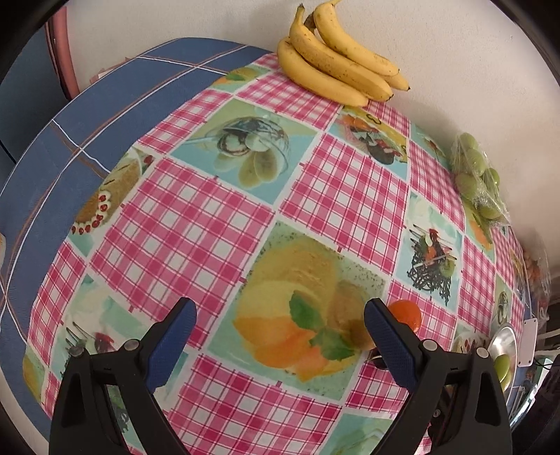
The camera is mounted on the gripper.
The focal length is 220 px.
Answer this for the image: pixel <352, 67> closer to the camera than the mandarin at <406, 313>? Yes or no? No
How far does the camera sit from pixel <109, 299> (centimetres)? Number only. 12.6
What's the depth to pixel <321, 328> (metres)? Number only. 0.154
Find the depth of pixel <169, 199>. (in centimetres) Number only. 16.5
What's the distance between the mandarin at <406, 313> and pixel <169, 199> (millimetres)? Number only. 217
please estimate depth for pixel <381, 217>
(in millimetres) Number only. 202
